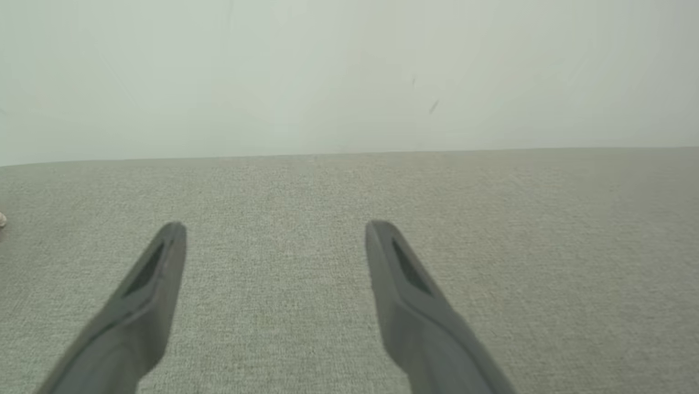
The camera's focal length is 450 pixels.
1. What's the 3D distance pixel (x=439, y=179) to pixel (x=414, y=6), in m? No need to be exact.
roughly 0.28 m
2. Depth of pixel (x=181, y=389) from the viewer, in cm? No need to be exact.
roughly 20 cm
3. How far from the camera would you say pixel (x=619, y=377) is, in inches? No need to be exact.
roughly 9 in
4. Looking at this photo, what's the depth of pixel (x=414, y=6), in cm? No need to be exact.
roughly 60 cm
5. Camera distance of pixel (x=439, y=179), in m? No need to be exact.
roughly 0.42 m
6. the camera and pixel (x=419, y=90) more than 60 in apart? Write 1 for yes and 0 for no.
0
